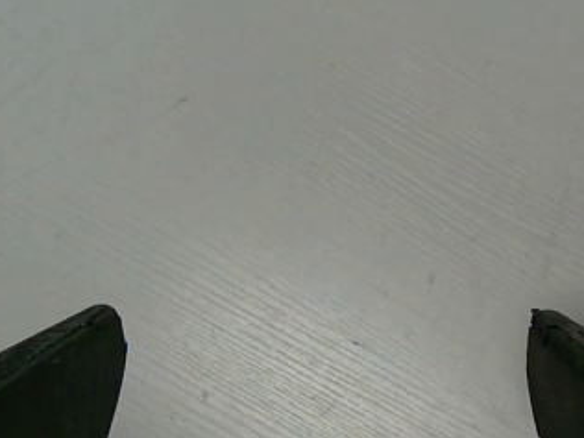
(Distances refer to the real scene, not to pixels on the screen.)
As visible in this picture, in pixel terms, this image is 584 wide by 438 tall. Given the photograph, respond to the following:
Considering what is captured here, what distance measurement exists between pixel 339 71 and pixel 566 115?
0.440ft

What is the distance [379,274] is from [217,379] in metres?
0.094

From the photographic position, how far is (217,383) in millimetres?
329

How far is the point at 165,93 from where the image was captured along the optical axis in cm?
37.4

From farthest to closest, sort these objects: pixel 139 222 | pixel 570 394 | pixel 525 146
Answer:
pixel 525 146
pixel 139 222
pixel 570 394

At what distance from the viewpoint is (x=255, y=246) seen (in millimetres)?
353

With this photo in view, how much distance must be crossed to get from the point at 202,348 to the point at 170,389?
23 mm

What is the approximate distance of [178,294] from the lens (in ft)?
1.115

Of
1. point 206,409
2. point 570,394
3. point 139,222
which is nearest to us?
point 570,394

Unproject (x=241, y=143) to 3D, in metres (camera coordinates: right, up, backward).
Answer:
(-0.025, 0.038, -0.371)

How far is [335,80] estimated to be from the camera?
0.392 metres

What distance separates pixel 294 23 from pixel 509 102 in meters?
0.128

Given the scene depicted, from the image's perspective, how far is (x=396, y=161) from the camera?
38.1cm

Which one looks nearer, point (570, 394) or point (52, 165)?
point (570, 394)

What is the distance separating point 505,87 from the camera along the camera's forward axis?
40.8 cm

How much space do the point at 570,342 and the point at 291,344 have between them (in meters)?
0.230

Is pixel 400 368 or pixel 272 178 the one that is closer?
pixel 400 368

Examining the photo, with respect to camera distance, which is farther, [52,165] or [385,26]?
[385,26]

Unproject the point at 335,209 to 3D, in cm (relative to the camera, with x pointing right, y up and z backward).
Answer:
(2.2, 0.4, -36.7)

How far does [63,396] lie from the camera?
0.121m

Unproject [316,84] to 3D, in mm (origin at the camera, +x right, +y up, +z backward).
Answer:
(14, 72, -390)

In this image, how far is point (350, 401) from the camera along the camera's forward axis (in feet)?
1.096

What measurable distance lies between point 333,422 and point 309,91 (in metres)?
0.171
